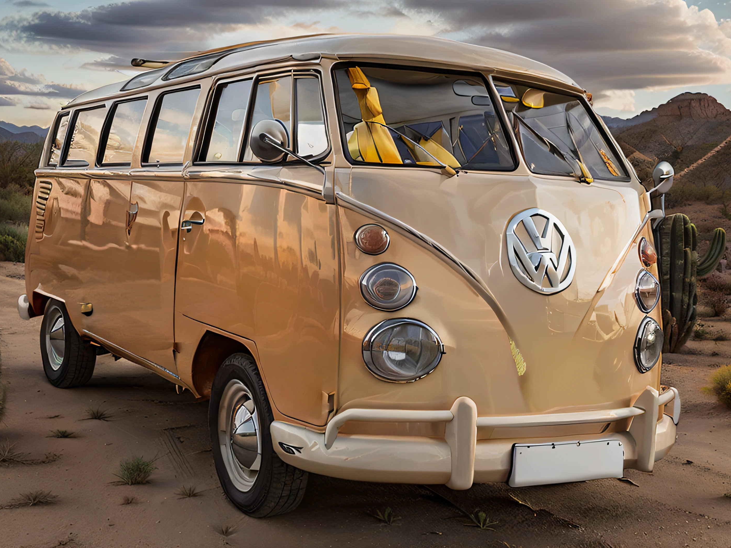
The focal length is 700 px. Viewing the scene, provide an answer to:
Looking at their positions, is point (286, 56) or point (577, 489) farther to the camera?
point (577, 489)

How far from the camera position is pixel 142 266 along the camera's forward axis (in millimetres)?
4778

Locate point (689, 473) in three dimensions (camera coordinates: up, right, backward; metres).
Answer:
(-1.42, 2.31, -5.00)

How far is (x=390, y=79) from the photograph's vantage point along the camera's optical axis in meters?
3.69

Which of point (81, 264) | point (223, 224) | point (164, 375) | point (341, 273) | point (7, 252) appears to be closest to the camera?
point (341, 273)

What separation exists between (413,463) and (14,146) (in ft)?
118

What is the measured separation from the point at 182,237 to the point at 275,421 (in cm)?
142

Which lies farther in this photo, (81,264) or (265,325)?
(81,264)

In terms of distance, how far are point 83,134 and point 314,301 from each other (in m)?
3.97

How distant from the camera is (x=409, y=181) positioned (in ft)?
10.7

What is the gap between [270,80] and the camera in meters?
3.84

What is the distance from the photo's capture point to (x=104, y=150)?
567 centimetres

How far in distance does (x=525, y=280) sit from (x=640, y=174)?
2579 cm

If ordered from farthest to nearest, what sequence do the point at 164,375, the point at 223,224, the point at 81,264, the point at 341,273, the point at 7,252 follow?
1. the point at 7,252
2. the point at 81,264
3. the point at 164,375
4. the point at 223,224
5. the point at 341,273

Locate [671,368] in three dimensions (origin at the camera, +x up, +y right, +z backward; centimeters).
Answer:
(-118, 380, -869)

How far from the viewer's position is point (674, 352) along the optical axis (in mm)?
9813

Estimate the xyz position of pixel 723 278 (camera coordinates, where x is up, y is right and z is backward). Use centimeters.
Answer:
(-12, 899, -1763)

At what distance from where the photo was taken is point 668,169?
4.14 meters

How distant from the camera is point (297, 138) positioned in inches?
143

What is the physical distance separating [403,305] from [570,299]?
848mm

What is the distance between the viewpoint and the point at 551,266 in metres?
3.30

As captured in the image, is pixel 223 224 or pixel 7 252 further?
pixel 7 252

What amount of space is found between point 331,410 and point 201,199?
165 cm
